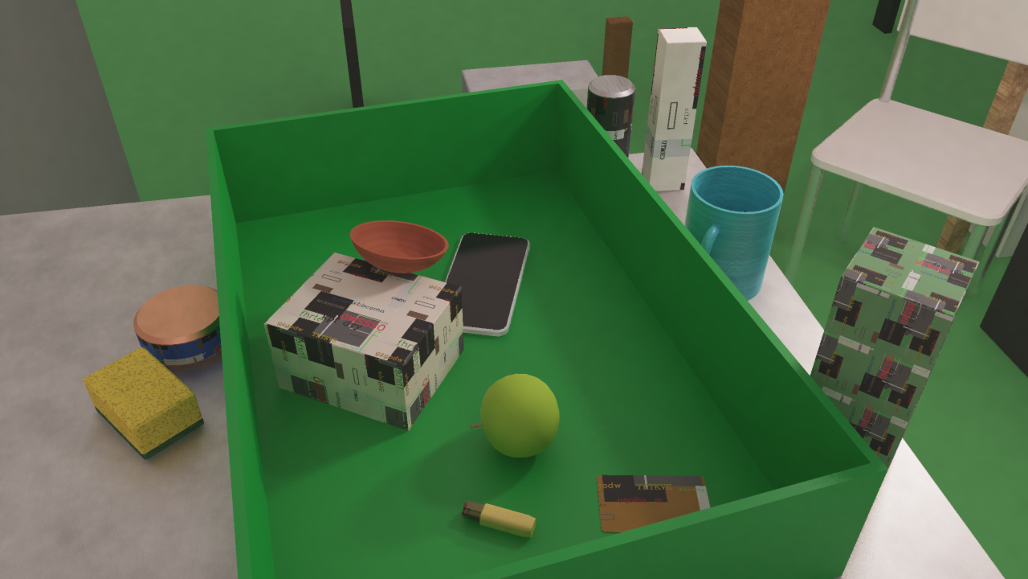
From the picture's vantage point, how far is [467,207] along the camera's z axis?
3.227ft

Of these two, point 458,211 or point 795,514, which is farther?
point 458,211

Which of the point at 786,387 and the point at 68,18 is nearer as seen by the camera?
the point at 786,387

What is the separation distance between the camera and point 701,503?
0.658 m

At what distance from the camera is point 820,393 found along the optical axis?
590 millimetres

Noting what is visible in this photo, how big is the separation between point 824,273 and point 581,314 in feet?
5.827

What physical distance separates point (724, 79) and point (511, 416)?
1.742 metres

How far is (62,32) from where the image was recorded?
1840 millimetres

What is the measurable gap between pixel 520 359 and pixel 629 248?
0.174 metres

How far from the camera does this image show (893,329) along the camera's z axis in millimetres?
565

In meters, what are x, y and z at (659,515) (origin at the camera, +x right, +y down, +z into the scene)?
(0.112, 0.174, 0.649)

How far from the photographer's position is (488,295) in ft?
2.772

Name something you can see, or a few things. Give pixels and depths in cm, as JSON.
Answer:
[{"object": "can", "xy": [180, 325], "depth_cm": 77.2}, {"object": "phone", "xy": [488, 280], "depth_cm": 86.4}]

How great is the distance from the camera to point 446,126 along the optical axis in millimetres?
965

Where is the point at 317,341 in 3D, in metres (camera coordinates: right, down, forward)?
(-0.161, 0.042, 0.692)

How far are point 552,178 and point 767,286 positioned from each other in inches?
11.83

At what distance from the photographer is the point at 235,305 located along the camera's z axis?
732mm

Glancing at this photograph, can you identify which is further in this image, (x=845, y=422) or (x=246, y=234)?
(x=246, y=234)
